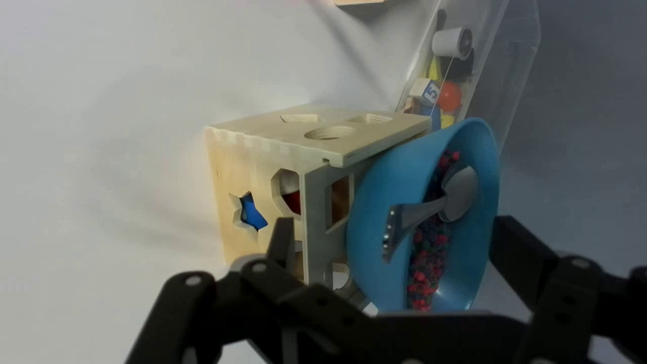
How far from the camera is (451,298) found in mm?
328

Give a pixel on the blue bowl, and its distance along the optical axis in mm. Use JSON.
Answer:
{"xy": [382, 194], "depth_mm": 236}

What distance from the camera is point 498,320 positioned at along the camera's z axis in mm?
94

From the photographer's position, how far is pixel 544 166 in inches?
30.23

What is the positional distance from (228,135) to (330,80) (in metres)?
0.17

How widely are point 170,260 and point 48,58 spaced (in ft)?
0.54

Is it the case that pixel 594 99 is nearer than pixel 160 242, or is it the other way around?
pixel 160 242

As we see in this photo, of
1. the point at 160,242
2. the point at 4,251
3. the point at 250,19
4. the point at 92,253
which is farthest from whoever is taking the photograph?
the point at 250,19

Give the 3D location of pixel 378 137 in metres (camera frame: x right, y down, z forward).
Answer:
(0.037, -0.033, 0.261)

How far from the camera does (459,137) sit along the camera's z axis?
28.6 centimetres

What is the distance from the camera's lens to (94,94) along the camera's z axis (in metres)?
0.23

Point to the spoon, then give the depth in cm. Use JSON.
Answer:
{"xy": [426, 209], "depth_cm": 20.4}

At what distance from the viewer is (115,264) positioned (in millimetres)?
269

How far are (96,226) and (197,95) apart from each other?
0.394ft

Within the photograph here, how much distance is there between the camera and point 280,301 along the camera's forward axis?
95 millimetres

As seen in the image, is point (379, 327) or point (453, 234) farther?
point (453, 234)

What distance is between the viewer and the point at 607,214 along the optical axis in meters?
0.71

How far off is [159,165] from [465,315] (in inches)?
9.83

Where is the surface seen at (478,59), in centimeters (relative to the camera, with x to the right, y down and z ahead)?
(23.8, -19.5, 57.8)
